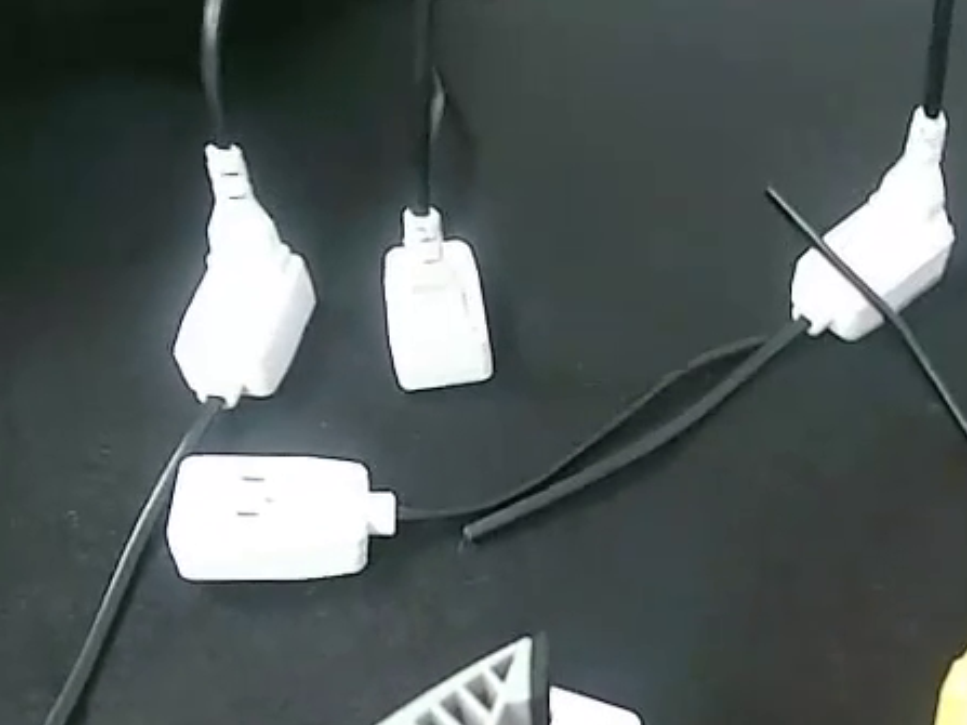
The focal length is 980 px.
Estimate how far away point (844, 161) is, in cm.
36.5
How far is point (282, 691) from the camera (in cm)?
25.2
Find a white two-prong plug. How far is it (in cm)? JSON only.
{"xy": [438, 325], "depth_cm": 29.6}
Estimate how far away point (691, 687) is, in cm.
25.1
